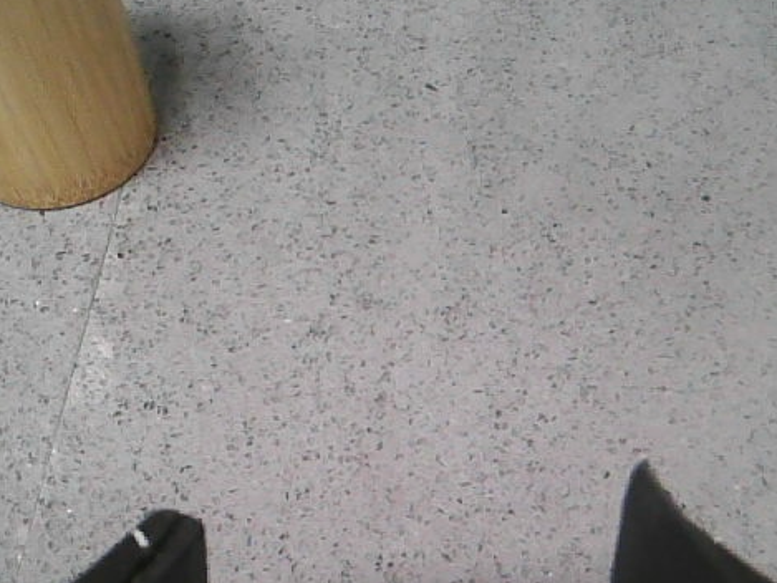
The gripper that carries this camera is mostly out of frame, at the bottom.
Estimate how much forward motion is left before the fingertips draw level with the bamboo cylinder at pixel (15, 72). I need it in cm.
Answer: 18.0
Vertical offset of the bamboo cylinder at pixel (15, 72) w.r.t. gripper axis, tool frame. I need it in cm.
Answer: 5.9 up
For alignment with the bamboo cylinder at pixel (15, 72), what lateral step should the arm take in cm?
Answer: 12.5 to the left
